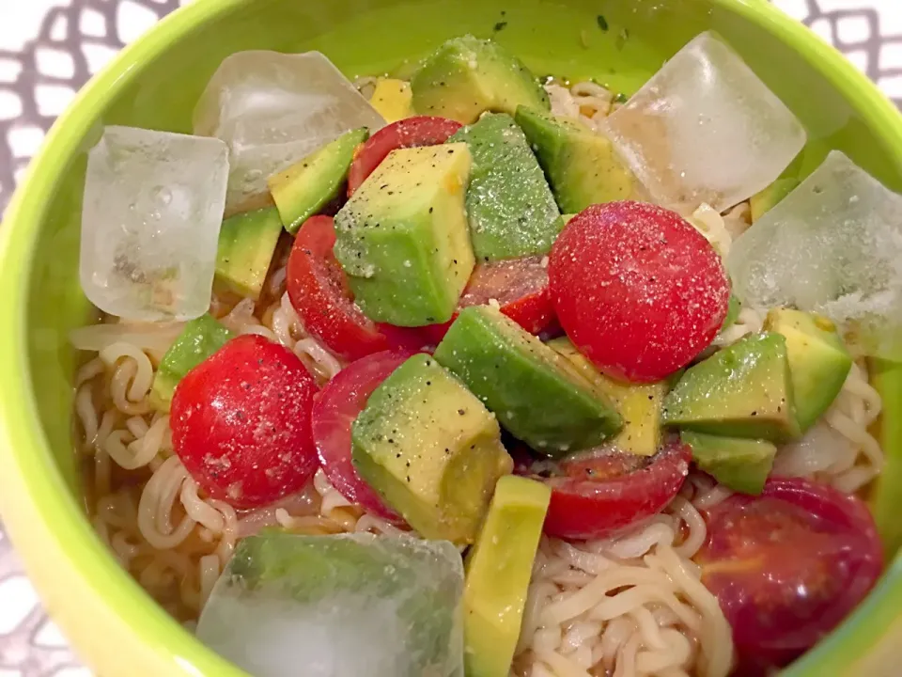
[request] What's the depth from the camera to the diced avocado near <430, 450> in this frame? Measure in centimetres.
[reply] 17.1 centimetres
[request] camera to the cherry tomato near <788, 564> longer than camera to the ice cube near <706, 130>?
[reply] no
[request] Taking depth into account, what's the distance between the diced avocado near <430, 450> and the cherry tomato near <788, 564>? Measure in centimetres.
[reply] 5.7 centimetres
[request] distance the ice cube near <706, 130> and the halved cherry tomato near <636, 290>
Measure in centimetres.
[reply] 5.2 centimetres
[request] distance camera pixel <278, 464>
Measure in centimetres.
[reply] 18.6 centimetres
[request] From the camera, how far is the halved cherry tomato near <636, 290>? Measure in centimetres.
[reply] 17.9 centimetres
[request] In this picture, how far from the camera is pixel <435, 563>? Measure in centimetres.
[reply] 16.9 centimetres
